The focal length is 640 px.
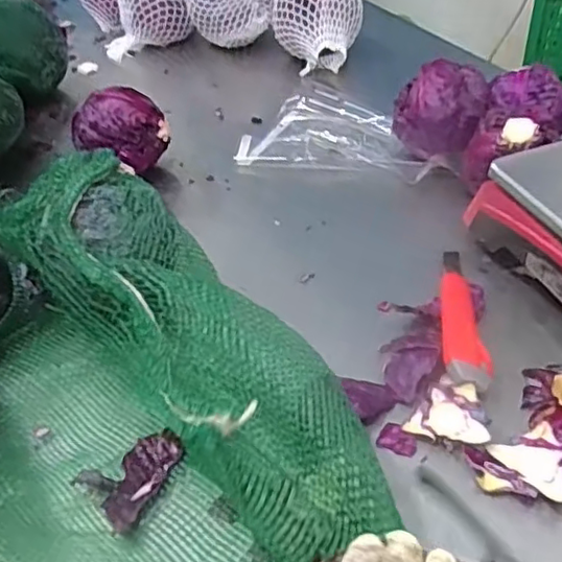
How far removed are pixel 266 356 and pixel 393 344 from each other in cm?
17.6

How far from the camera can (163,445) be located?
1.600ft

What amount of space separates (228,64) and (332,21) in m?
0.201

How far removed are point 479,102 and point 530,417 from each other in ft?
1.204

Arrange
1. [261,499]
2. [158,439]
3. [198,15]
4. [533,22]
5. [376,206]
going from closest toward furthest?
[261,499] → [158,439] → [376,206] → [198,15] → [533,22]

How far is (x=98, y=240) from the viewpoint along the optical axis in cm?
54.0

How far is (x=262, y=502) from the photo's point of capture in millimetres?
382

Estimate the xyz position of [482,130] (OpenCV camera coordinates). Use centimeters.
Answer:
(20.8, -15.5, 67.2)

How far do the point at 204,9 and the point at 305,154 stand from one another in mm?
413

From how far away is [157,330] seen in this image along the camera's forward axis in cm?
44.7

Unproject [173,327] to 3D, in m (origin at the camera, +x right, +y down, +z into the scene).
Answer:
(-0.074, 0.032, 0.446)

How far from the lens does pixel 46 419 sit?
520 millimetres

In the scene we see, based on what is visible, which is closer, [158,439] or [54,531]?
[54,531]

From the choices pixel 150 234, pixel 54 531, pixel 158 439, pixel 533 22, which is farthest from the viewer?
pixel 533 22

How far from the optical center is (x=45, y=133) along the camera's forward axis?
3.091 ft

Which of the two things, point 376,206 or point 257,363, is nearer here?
point 257,363

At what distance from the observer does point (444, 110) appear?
2.293ft

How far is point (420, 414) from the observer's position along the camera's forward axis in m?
0.487

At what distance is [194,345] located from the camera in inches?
17.04

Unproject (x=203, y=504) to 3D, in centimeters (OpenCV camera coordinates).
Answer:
(-5.6, 16.0, 45.7)

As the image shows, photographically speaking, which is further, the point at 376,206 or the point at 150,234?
the point at 376,206

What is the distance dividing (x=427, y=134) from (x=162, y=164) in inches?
12.86
